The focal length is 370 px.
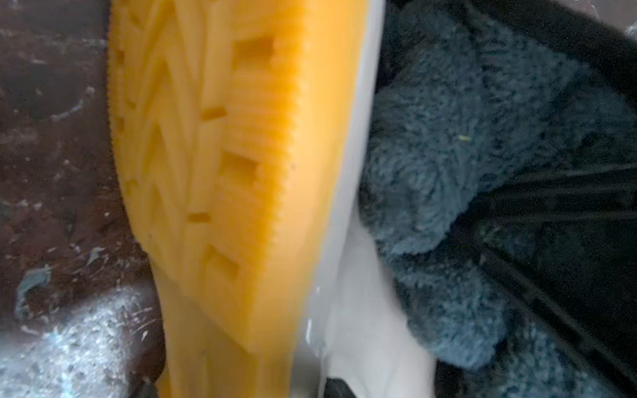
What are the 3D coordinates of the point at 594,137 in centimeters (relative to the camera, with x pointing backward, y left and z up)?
(-10.9, -6.6, 1.5)

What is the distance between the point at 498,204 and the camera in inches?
4.82

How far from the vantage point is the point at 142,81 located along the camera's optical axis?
0.084m

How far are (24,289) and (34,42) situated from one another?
0.235ft

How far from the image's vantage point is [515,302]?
12.2cm

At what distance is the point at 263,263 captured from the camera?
6.2cm

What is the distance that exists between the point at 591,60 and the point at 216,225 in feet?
0.322

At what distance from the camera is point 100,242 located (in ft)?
0.372

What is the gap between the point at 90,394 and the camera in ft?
0.388

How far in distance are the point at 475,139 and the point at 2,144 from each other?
0.445ft

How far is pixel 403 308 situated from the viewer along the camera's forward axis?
14.4 centimetres

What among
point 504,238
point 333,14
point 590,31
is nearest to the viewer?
point 333,14

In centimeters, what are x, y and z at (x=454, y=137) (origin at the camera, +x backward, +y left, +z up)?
(-11.1, -3.6, 1.6)

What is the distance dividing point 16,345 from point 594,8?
38.9 cm

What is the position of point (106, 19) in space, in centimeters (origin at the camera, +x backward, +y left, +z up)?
(-10.5, 6.7, 5.4)

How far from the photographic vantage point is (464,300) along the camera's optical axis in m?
0.129

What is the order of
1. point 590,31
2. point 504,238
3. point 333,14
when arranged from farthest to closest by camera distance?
point 504,238
point 590,31
point 333,14

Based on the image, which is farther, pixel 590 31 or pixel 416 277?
pixel 416 277

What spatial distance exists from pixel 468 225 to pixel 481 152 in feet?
0.078

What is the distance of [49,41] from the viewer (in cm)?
9.6

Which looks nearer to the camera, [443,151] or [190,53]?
[190,53]

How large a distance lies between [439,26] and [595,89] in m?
0.039
